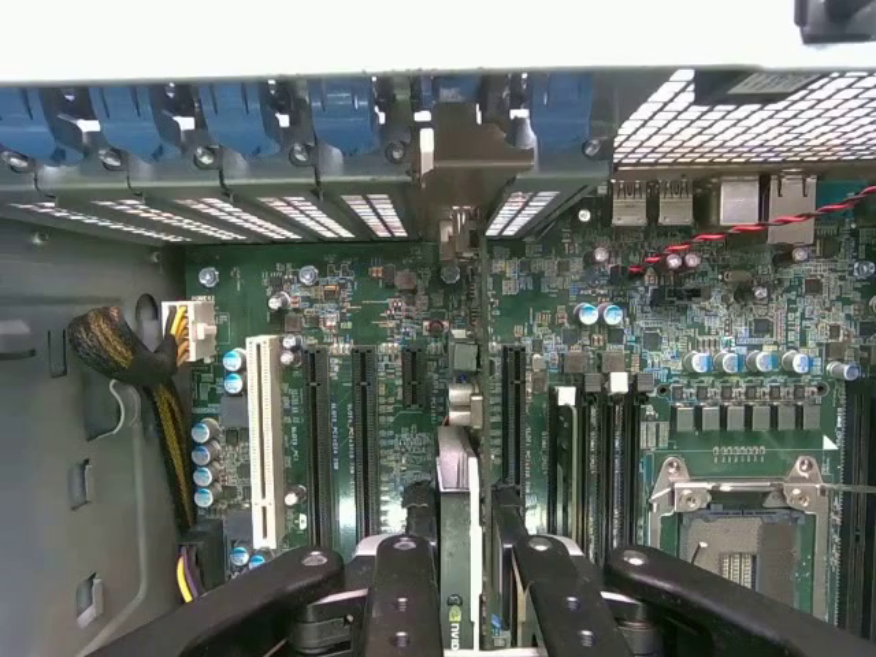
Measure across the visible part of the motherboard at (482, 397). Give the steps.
Real size ~ 27.4 cm
Endpoints: (192, 381), (845, 417)
Apparent size = sqrt((845 - 192)**2 + (417 - 381)**2) = 654 px
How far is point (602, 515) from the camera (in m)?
0.225
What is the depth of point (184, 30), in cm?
7.1
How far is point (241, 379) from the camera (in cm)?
21.8
